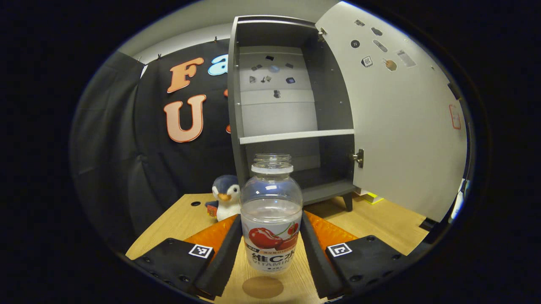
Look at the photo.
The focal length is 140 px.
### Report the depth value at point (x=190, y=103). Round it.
Estimated at 68cm.

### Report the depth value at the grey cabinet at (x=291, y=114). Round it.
Estimated at 60cm.

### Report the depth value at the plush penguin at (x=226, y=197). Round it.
Estimated at 36cm.

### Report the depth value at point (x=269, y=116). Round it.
Estimated at 59cm.

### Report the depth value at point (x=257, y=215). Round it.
Estimated at 10cm.

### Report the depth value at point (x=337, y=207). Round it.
Estimated at 45cm.

